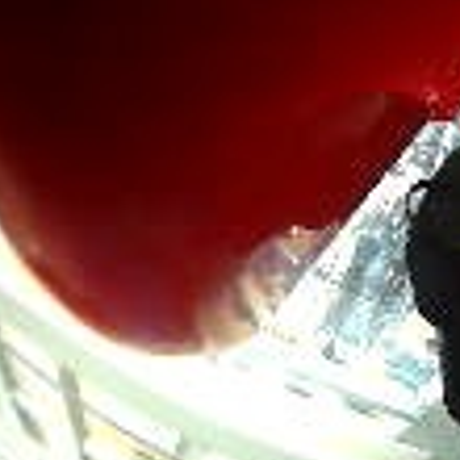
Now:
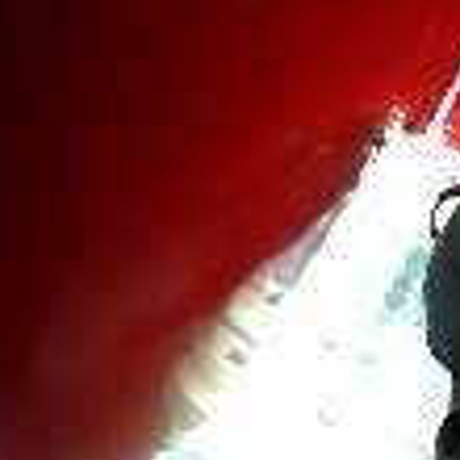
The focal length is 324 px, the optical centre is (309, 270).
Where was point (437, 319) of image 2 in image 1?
[428, 285]
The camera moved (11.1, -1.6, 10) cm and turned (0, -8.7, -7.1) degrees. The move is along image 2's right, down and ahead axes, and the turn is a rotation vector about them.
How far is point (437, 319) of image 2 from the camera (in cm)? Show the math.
Match in image 1: (428, 285)
Lens distortion: too large to triangulate
Estimated depth ≈ 47.6 cm
